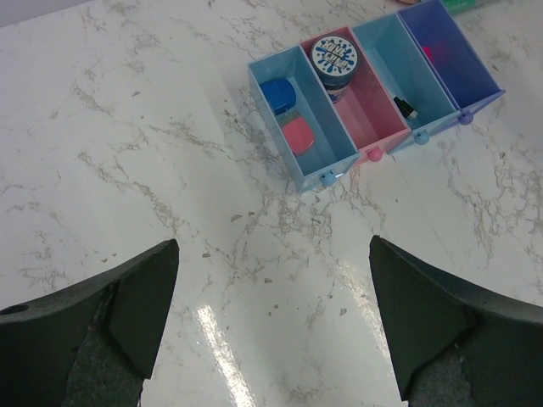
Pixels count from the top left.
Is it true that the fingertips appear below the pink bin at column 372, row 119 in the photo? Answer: yes
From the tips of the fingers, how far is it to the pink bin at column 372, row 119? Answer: around 379 millimeters
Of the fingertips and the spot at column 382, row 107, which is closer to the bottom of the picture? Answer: the fingertips
